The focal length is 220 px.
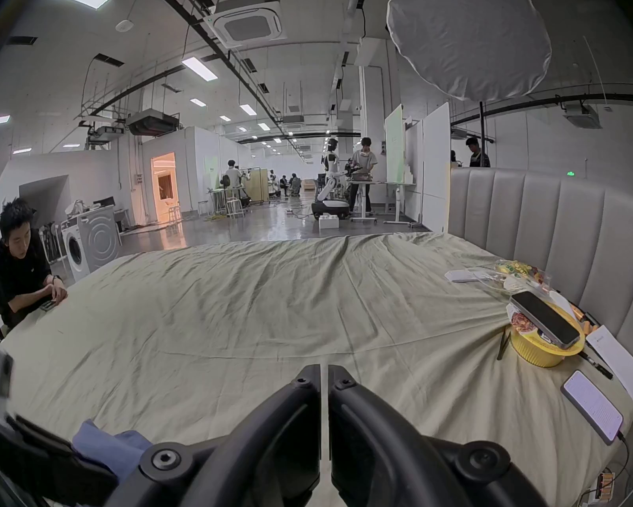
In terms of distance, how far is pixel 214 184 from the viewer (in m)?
6.729

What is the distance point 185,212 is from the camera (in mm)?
6336

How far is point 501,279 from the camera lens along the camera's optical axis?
505 mm

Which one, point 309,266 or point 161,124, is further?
point 161,124

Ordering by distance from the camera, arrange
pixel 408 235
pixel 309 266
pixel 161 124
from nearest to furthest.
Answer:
pixel 309 266 → pixel 408 235 → pixel 161 124

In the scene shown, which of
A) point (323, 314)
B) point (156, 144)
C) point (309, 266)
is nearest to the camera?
point (323, 314)

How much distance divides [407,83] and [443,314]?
304.43 inches

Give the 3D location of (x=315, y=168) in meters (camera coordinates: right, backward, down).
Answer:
(-0.053, -7.023, -2.781)

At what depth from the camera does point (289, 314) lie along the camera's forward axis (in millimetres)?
456

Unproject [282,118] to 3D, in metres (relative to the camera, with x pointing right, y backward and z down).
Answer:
(-1.202, -6.825, -4.662)

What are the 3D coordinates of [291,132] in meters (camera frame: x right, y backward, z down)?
(-0.885, -7.007, -4.141)

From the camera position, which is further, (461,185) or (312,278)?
(461,185)

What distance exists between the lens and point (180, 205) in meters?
6.284

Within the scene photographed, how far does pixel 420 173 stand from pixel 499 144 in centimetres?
648.3

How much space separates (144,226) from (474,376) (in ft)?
26.083

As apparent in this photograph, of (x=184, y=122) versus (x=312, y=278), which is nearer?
(x=312, y=278)

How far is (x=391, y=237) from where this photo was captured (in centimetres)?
100.1

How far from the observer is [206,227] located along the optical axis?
4.779m

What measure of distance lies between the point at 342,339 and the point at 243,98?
25.972ft

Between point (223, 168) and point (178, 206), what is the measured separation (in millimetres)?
1977

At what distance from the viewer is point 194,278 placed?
663 mm

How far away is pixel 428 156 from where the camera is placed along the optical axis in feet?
9.207

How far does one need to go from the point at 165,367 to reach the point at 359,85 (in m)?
6.991
